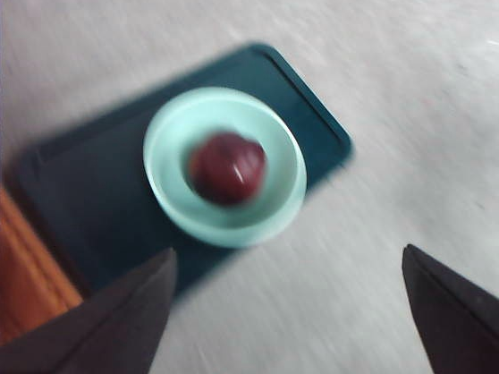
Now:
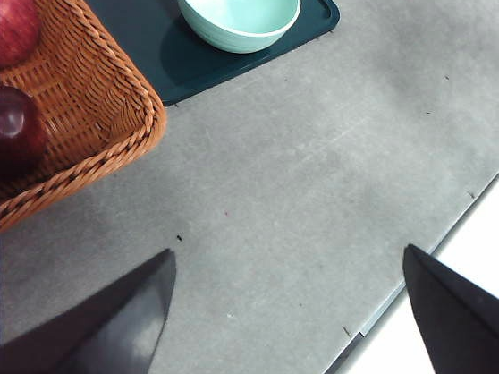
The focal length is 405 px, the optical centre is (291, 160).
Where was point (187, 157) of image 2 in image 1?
out of view
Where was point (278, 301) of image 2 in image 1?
out of view
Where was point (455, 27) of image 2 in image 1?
[483, 133]
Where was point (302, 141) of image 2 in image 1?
[319, 340]
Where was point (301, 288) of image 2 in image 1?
out of view
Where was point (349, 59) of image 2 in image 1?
[367, 204]
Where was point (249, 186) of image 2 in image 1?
out of view
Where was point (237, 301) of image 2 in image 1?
out of view
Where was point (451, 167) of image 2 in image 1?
hidden
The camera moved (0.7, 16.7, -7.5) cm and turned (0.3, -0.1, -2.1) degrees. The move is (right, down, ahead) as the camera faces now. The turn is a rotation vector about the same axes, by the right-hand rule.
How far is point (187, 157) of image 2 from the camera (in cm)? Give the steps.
In image 1: out of view, so can't triangulate
Depth ≈ 35.4 cm
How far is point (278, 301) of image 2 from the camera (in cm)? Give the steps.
In image 1: out of view, so can't triangulate
Depth ≈ 33.2 cm
